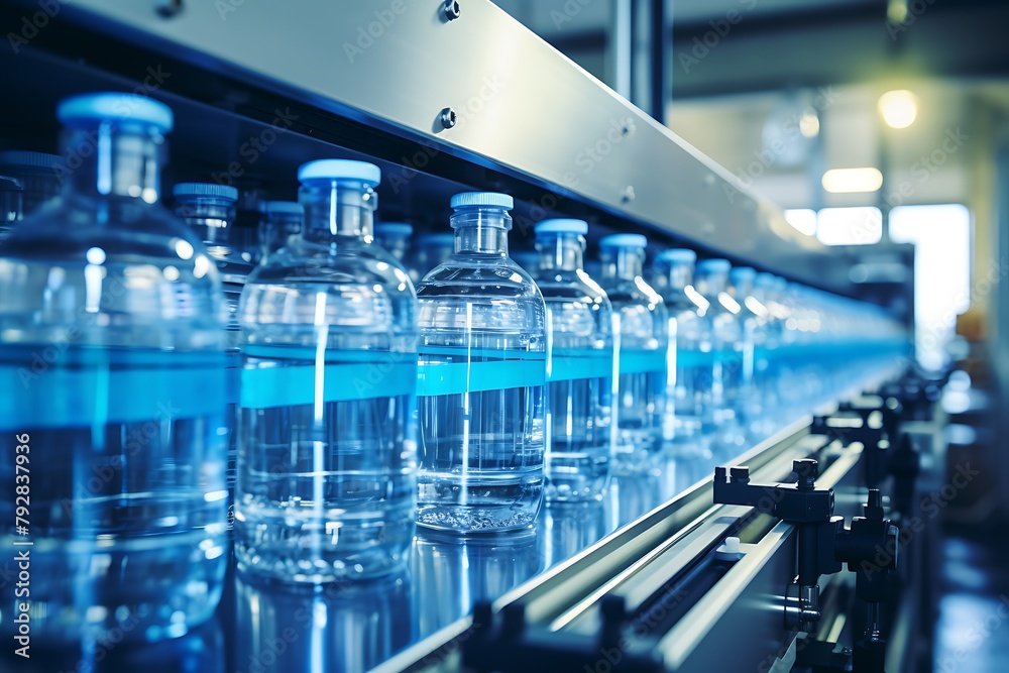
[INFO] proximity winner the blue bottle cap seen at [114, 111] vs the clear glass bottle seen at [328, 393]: blue bottle cap
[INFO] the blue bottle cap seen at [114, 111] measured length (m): 0.040
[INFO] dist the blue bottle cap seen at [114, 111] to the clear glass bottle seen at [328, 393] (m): 0.162
